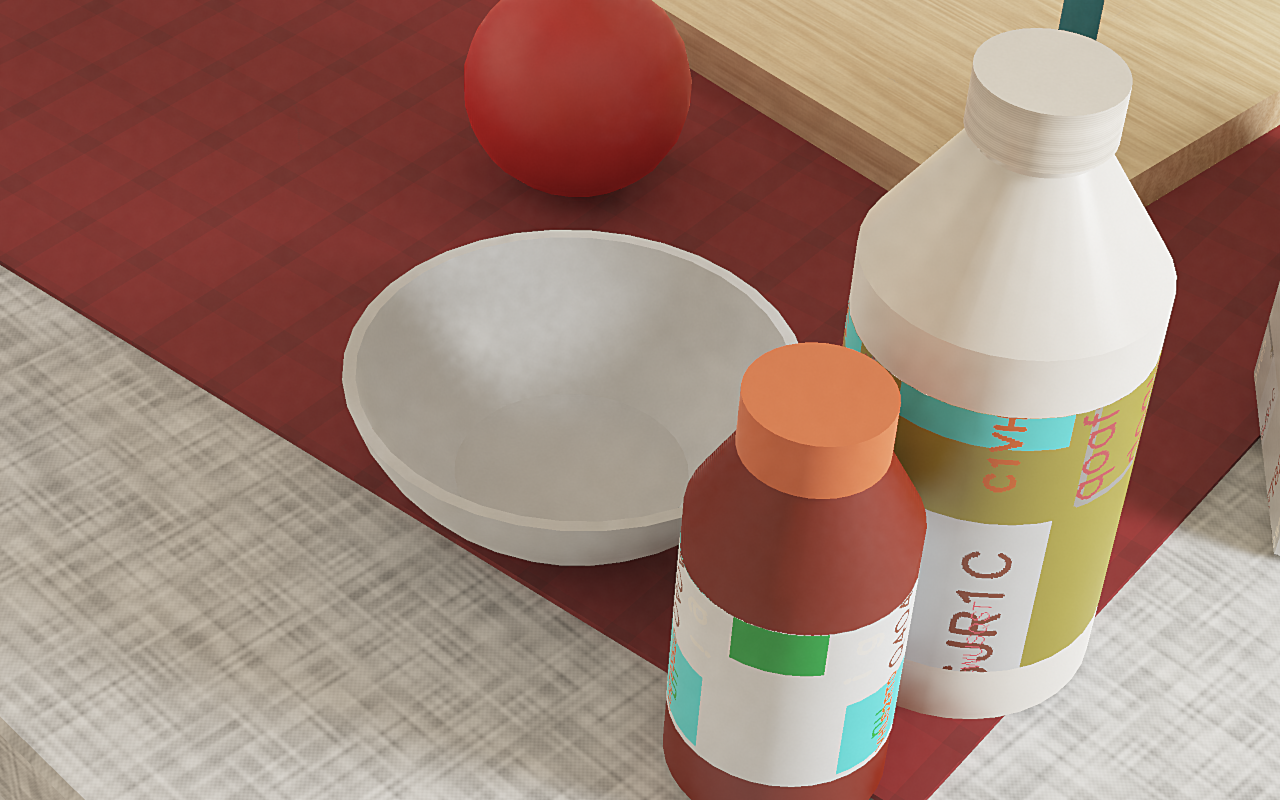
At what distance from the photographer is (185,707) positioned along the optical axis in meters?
0.518

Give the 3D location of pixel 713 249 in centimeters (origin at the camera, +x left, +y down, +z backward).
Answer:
(-2.0, -4.0, -64.8)

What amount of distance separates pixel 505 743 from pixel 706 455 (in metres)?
0.096

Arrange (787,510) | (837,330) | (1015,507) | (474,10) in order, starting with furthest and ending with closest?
1. (474,10)
2. (837,330)
3. (1015,507)
4. (787,510)

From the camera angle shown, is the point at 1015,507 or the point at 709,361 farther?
the point at 709,361

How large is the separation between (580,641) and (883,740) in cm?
7.8

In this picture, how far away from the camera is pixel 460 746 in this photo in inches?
20.24

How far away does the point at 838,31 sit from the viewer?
2.322ft

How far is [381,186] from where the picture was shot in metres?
0.662

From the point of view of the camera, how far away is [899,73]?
2.272ft

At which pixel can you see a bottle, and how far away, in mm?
(1015, 366), 460 mm

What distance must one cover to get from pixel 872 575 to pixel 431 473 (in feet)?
0.468

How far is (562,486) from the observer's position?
0.569m

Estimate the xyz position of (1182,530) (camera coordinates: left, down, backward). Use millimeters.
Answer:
(-129, 31, -577)

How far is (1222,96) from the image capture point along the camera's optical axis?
0.692 metres

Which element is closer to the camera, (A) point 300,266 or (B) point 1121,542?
(B) point 1121,542

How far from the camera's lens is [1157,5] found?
2.389 ft
